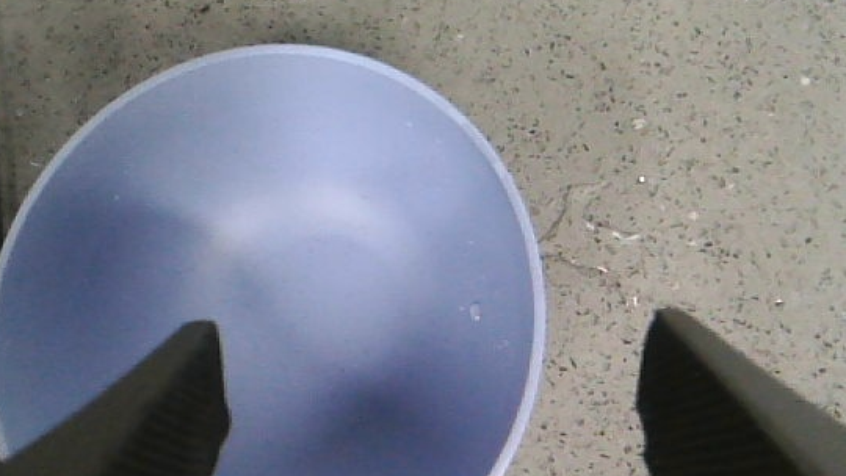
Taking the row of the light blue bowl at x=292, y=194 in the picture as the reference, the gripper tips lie below it.
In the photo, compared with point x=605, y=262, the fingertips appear lower.
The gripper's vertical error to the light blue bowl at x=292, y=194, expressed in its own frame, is 3.8 cm down.
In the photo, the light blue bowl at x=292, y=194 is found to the left of the gripper.
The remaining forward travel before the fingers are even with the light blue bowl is 15.9 cm.
